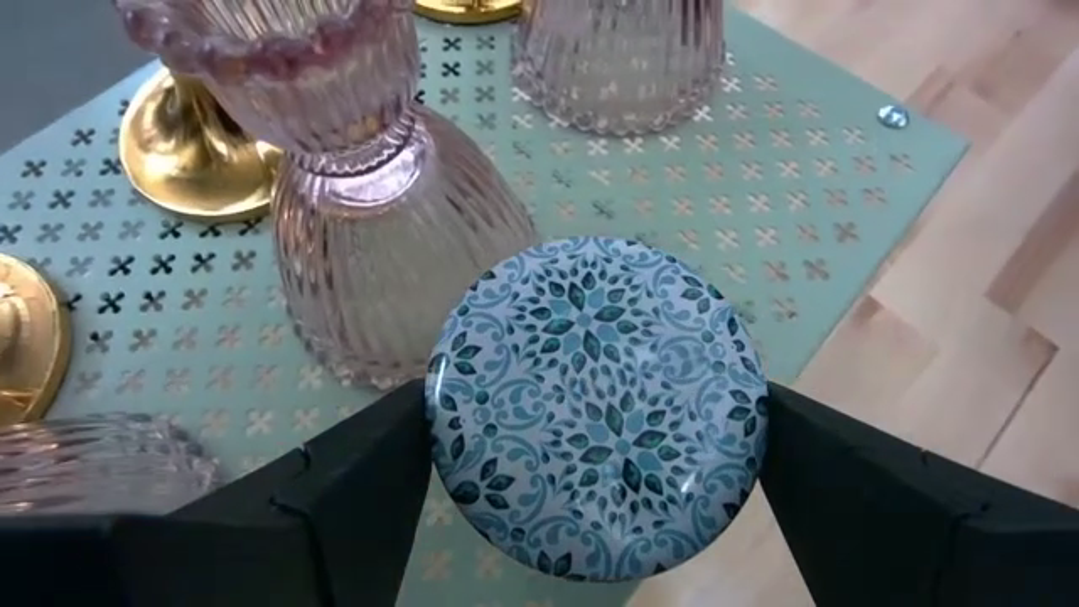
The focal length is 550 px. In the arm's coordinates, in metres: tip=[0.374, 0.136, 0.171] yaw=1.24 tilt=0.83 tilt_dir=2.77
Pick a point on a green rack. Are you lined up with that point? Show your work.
Green rack: at (810, 152)
Where the gripper would land, going straight down: (594, 404)
Offset right in the image ≈ 0.071 m
Offset up in the image ≈ 0.083 m
Image right, in the arm's axes = (cos(yaw), sin(yaw)) = (cos(1.24), sin(1.24)) = (0.325, 0.946)
Image up, in the arm's axes = (-sin(yaw), cos(yaw)) = (-0.946, 0.325)
Move = offset right * image right + offset up * image up = 0.071 * (0.325, 0.946) + 0.083 * (-0.946, 0.325) = (-0.055, 0.094) m
Goal = tip + move = (0.374, 0.136) + (-0.055, 0.094) = (0.319, 0.230) m
Length of the move = sqrt((-0.055)^2 + 0.094^2) = 0.109 m
Lined up (within 0.02 m)? 0.109 >= 0.02, so no
